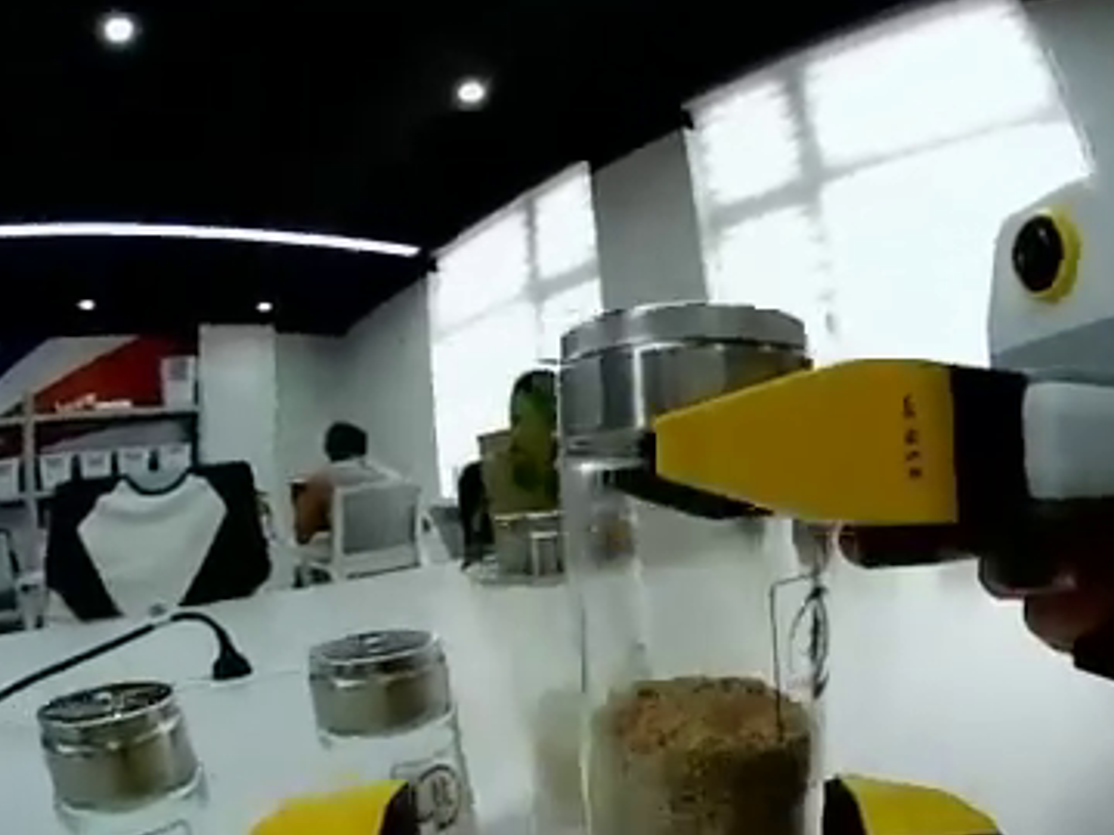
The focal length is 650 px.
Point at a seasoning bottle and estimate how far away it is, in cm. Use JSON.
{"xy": [700, 607], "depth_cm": 11.1}
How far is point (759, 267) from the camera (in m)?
2.622
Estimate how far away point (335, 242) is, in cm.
344.0
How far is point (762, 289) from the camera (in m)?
2.623
